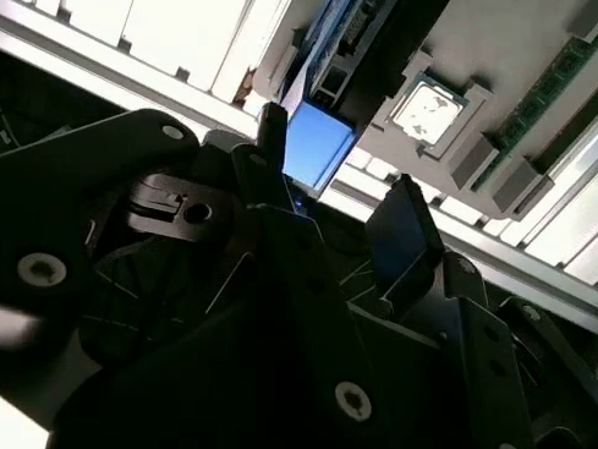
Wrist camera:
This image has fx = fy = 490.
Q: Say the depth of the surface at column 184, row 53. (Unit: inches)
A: About 11.8 inches.
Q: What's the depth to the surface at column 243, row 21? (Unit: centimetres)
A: It's roughly 28.9 centimetres from the lens.
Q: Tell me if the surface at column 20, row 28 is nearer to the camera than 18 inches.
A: yes
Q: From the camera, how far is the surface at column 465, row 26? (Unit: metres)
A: Around 0.278 metres.
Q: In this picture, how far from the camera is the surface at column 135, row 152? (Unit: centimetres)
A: Its depth is about 9.4 centimetres.
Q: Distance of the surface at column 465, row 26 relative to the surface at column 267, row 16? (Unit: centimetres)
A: I get 11.8 centimetres.
